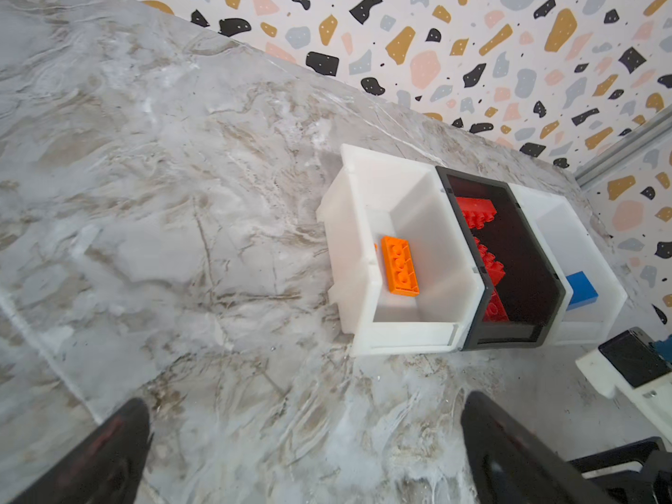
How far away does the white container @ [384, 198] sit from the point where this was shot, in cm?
38.3
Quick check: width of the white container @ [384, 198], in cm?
13.2
